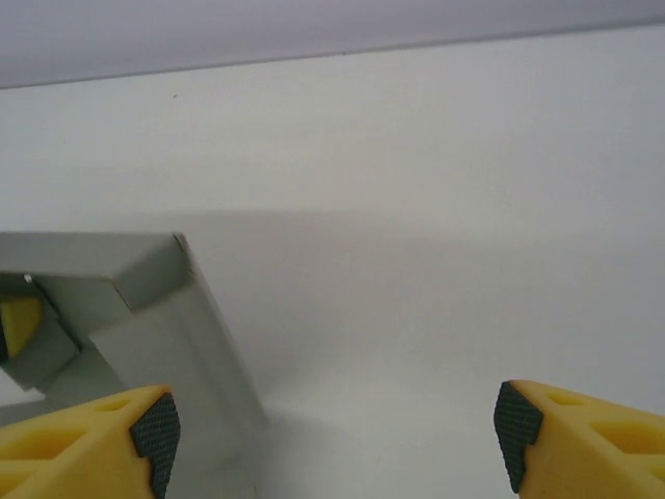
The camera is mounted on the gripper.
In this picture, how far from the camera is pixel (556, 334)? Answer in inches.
10.0in.
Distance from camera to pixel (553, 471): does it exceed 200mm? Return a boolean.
False
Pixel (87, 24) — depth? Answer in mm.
530mm.
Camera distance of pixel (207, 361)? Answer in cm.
17.4cm.
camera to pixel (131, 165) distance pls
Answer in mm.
438mm.
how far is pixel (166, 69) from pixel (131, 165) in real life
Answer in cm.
20.2cm.
